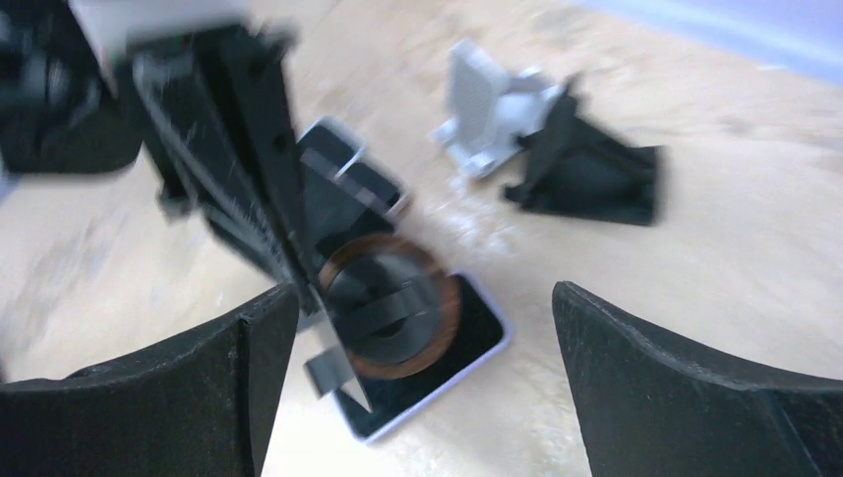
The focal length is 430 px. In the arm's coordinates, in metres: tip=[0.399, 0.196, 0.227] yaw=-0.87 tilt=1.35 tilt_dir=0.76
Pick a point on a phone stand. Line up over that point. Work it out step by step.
Phone stand: at (487, 89)
Going straight down, the gripper lands at: (505, 378)
Offset right in the picture ~ 0.016 m, after correcting for the viewing angle (in raw pixels, the point is left of the landing spot)
Offset up in the picture ~ 0.197 m
Picture right, in the arm's axes = (cos(yaw), sin(yaw)) = (cos(-0.87), sin(-0.87)) = (0.645, -0.764)
Picture up, in the arm's axes = (-sin(yaw), cos(yaw)) = (0.764, 0.645)
Move = offset right * picture right + offset up * picture up = 0.016 * (0.645, -0.764) + 0.197 * (0.764, 0.645) = (0.161, 0.115) m
Goal = tip + move = (0.399, 0.196) + (0.161, 0.115) = (0.560, 0.311) m
Length of the move = sqrt(0.161**2 + 0.115**2) = 0.198 m
Lined up before moving (within 0.02 m)? 0.198 >= 0.02, so no
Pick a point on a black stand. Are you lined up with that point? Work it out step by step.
Black stand: at (590, 178)
Going straight down, the gripper lands at: (505, 378)
Offset right in the picture ~ 0.087 m
Offset up in the picture ~ 0.158 m
Picture right, in the arm's axes = (cos(yaw), sin(yaw)) = (cos(-0.87), sin(-0.87)) = (0.645, -0.764)
Picture up, in the arm's axes = (-sin(yaw), cos(yaw)) = (0.764, 0.645)
Move = offset right * picture right + offset up * picture up = 0.087 * (0.645, -0.764) + 0.158 * (0.764, 0.645) = (0.177, 0.035) m
Goal = tip + move = (0.399, 0.196) + (0.177, 0.035) = (0.576, 0.231) m
Length of the move = sqrt(0.177**2 + 0.035**2) = 0.180 m
Lined up (within 0.02 m)? 0.180 >= 0.02, so no
